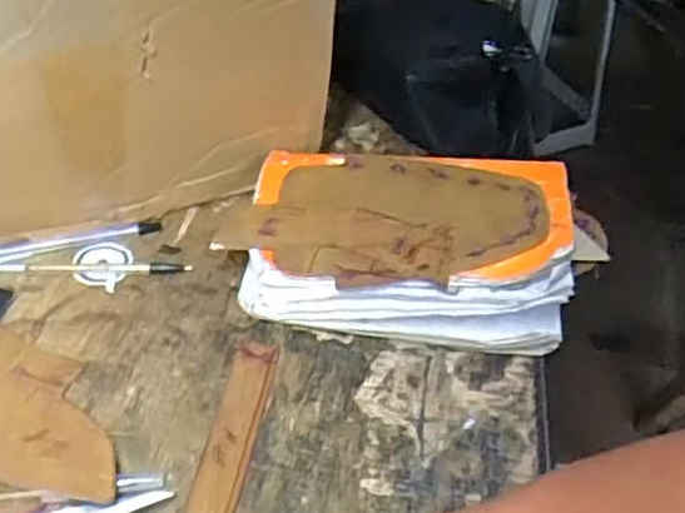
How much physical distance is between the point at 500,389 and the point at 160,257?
23.7cm

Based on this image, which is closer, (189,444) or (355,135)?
(189,444)

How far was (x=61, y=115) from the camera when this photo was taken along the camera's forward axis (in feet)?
1.426

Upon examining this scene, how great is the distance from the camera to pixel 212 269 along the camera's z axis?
49.9 centimetres

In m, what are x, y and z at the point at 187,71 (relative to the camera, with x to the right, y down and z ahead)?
(-0.095, -0.113, 0.455)

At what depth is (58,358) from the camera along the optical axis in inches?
17.29

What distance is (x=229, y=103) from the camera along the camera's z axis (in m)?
0.496

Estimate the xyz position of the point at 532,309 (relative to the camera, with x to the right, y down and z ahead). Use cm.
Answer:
(11.0, 3.1, 44.0)

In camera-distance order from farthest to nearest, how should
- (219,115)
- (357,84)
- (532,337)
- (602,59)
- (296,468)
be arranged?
(602,59) > (357,84) > (219,115) > (532,337) > (296,468)

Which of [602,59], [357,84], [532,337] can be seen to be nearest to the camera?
[532,337]

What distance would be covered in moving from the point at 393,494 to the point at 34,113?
11.53 inches

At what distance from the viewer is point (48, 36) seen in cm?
39.6

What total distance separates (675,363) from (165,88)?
4.025 feet

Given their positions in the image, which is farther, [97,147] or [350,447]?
[97,147]

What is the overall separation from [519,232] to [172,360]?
220 mm

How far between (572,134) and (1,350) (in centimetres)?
170.4

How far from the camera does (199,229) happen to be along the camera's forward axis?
53.6 centimetres

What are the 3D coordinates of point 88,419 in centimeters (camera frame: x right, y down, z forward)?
(-14.0, 9.0, 40.8)

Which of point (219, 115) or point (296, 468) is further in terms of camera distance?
point (219, 115)

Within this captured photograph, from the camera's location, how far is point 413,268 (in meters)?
0.448

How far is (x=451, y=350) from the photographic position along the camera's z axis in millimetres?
464

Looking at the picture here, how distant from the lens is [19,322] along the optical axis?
1.504 ft

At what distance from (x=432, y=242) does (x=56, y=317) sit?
0.238 metres
